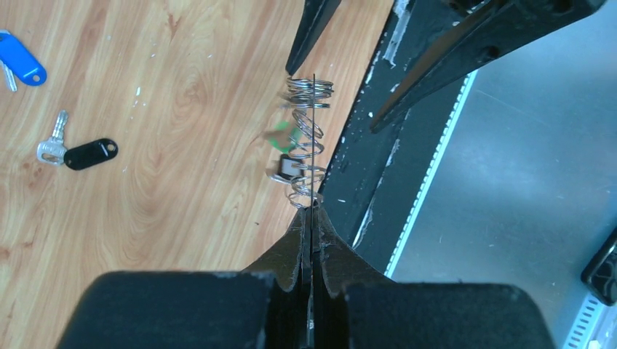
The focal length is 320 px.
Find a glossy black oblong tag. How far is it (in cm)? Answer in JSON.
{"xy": [97, 152], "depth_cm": 30.5}
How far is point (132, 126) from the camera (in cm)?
31.3
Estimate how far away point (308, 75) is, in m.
0.345
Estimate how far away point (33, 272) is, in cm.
31.2
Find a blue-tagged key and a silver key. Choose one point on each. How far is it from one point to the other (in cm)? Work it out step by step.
Blue-tagged key: pixel (20, 62), depth ≈ 28.0 cm
Silver key: pixel (50, 150), depth ≈ 29.9 cm
Gap across the image ≈ 7.9 cm
Depth gap = 29.9 − 28.0 = 1.9 cm
Total distance = √(gap across the image² + depth gap²) = √(7.9² + 1.9²) = 8.1 cm
